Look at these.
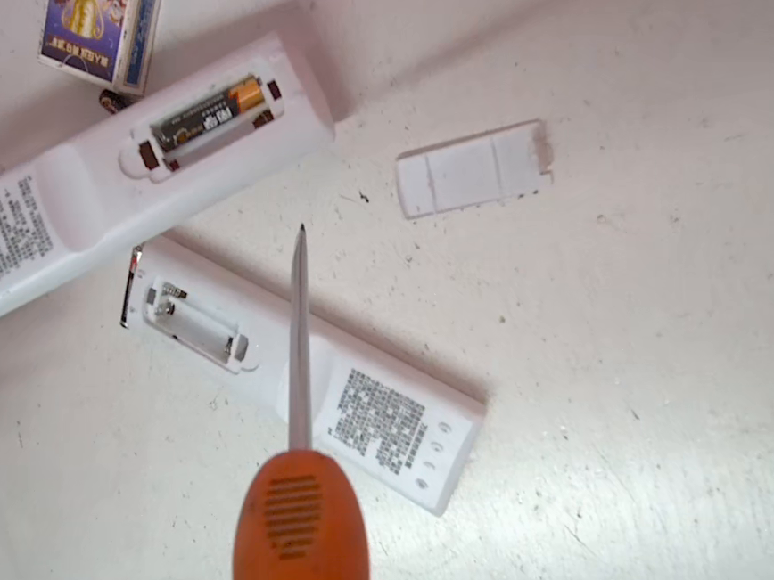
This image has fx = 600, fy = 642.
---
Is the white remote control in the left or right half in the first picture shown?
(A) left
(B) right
(A)

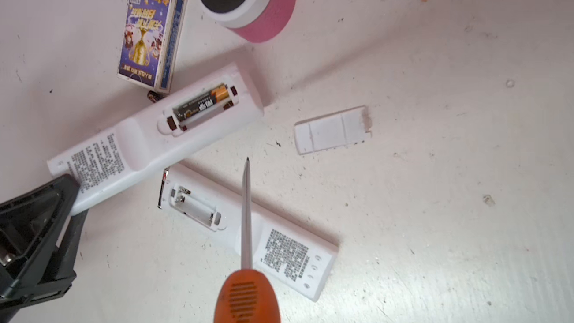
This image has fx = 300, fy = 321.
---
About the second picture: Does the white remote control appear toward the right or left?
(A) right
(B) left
(B)

